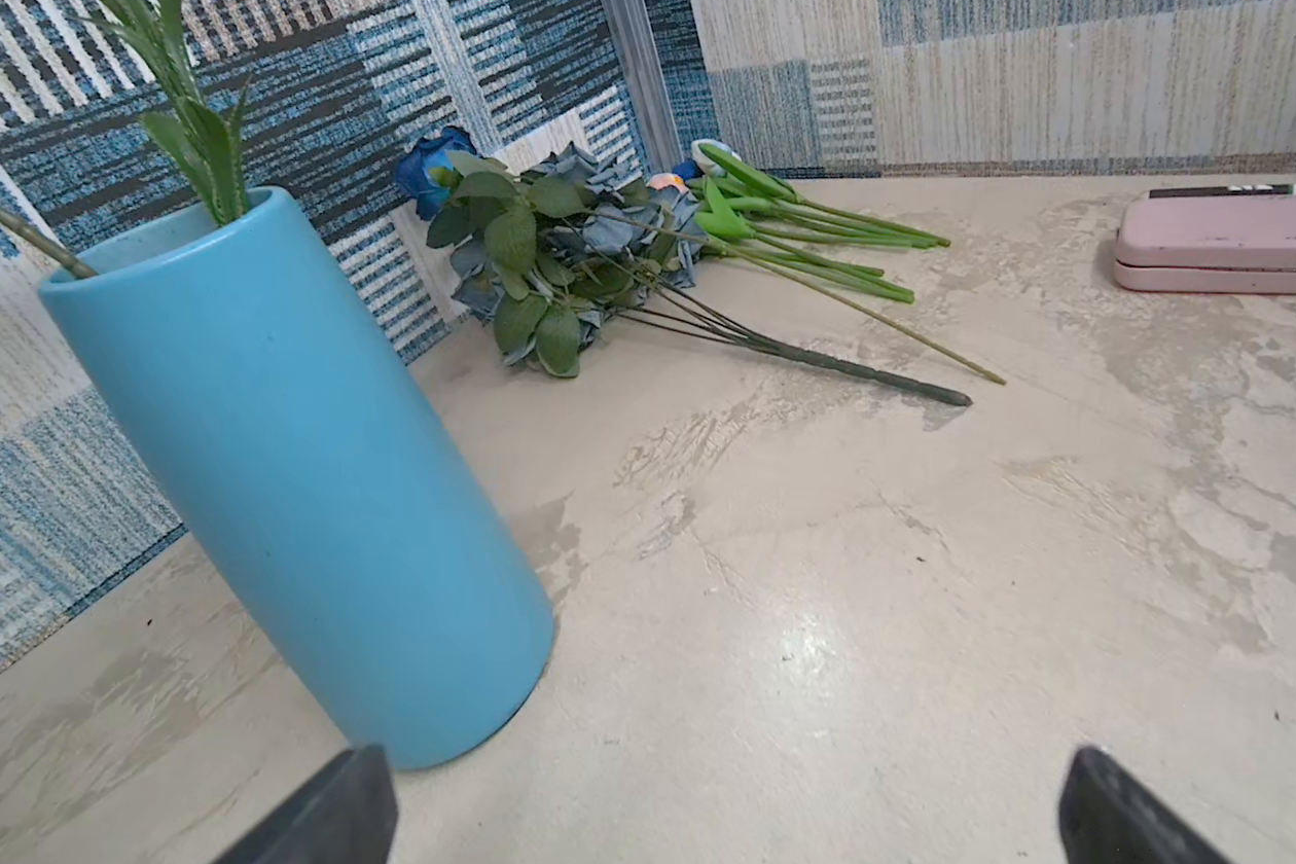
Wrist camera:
how far away is the pink case at (1254,243) from the camera in this shot
Give it in cm. A rough figure will do.
Answer:
About 40 cm
Along its longest axis, how long is the blue vase at (273,415)? Give it in cm. A rough figure will do.
Answer:
About 22 cm
What's the range from the camera to the blue vase at (273,415)? Give it in cm. A rough figure will do.
Answer:
About 22 cm
